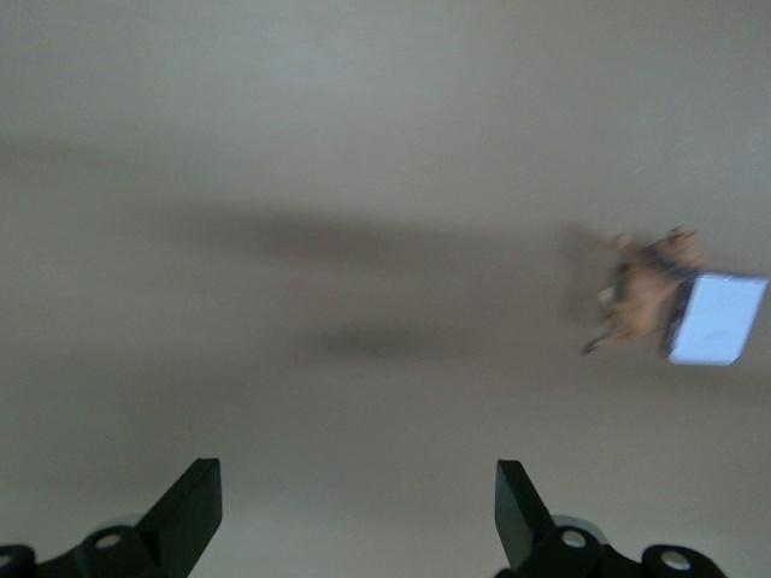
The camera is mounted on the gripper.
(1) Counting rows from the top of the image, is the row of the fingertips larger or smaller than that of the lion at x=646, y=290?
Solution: larger
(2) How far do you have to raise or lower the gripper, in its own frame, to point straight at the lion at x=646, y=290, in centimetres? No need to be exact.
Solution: up: 5
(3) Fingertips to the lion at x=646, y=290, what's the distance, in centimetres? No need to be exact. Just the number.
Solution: 31
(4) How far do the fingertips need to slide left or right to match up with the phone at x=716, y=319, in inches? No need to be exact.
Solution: right: 12
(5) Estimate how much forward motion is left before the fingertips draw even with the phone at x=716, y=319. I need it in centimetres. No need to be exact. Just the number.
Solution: 27
